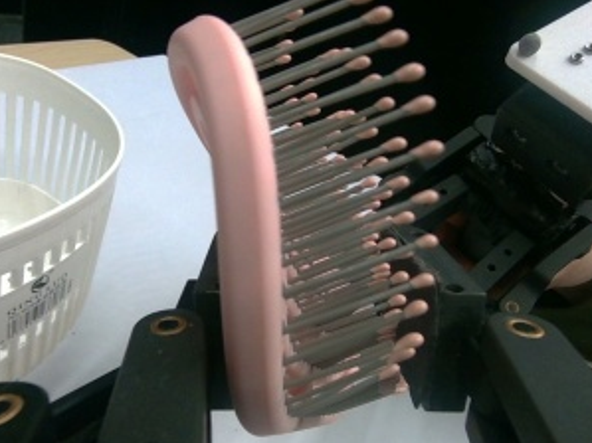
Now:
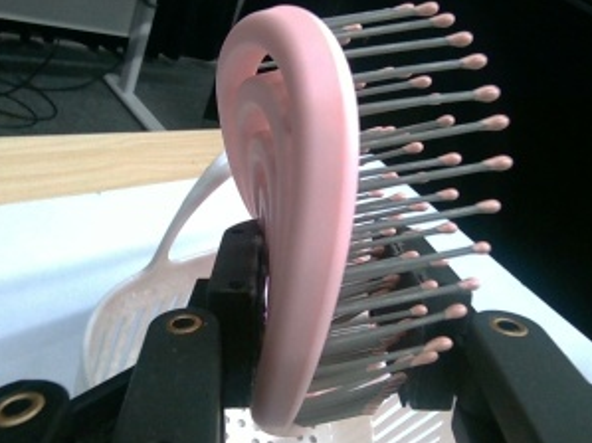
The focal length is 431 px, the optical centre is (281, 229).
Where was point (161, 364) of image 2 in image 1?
on the gripper
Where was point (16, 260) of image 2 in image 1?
out of view
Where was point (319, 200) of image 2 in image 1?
moved
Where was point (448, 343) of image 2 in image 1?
on the gripper
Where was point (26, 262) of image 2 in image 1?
out of view
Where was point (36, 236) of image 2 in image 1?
out of view
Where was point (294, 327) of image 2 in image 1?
moved
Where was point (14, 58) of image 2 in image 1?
out of view
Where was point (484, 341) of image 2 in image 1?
on the gripper
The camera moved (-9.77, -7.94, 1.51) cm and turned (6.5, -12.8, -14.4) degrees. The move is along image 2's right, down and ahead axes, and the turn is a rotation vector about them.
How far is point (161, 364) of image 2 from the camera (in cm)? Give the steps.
Match in image 1: it moves with the camera, so can't triangulate
Estimated depth: about 6.2 cm
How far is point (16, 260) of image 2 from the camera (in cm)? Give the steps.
Match in image 1: out of view, so can't triangulate
Estimated depth: about 24.1 cm
